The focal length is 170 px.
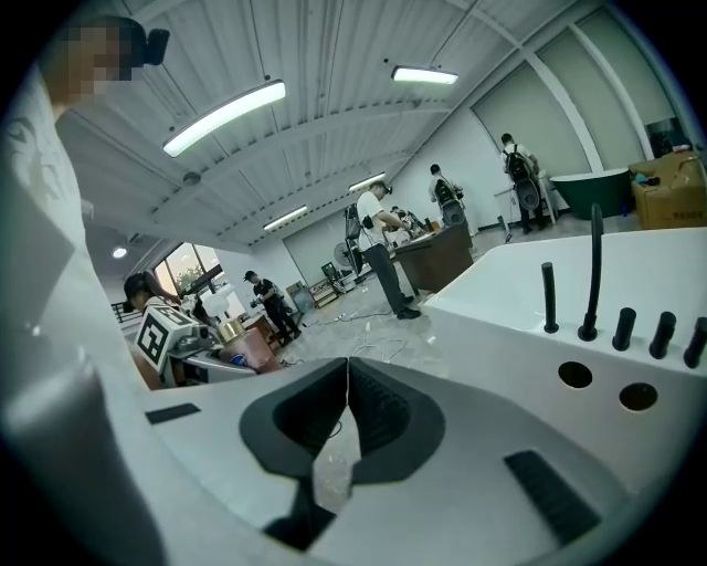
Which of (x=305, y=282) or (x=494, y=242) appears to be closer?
(x=494, y=242)

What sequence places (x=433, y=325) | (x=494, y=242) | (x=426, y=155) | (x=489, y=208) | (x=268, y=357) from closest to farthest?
(x=268, y=357) < (x=433, y=325) < (x=494, y=242) < (x=489, y=208) < (x=426, y=155)

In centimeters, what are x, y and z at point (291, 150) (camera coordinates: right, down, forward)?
(-101.1, -208.9, 224.1)

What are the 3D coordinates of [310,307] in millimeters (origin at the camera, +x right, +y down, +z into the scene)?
(-1339, 917, 5171)

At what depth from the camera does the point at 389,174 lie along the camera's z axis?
467.7cm

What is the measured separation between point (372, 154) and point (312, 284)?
12.953ft

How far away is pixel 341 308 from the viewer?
12.189ft

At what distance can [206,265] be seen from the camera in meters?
4.500

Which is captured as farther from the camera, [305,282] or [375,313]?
[305,282]

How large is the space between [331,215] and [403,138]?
289.1cm

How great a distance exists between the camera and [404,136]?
10.737ft

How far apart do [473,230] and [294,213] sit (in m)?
4.527

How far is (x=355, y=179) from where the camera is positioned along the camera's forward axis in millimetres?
4235

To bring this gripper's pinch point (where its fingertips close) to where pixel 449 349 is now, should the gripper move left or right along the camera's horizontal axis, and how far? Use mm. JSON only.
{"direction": "right", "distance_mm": 538}

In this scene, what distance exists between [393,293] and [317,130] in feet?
7.963

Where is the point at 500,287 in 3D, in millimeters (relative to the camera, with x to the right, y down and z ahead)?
(943, 57, 861)

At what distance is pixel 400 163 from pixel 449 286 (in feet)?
16.913

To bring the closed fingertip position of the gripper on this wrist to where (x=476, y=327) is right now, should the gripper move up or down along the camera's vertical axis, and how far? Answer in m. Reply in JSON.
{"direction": "down", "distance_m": 0.132}

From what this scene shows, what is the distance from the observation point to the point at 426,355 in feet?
3.930

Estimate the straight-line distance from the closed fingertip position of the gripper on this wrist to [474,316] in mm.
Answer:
631

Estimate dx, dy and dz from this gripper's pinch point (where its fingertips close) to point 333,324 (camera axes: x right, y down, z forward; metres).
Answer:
(-0.365, 0.789, 2.912)

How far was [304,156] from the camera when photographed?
256.1cm

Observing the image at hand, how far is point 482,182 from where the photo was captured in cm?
286.4

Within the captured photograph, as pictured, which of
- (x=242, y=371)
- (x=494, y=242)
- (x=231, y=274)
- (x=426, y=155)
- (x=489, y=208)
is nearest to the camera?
(x=242, y=371)

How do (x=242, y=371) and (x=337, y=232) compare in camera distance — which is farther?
(x=337, y=232)

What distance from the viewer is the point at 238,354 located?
0.573 ft

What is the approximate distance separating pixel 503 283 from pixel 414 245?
1083 mm
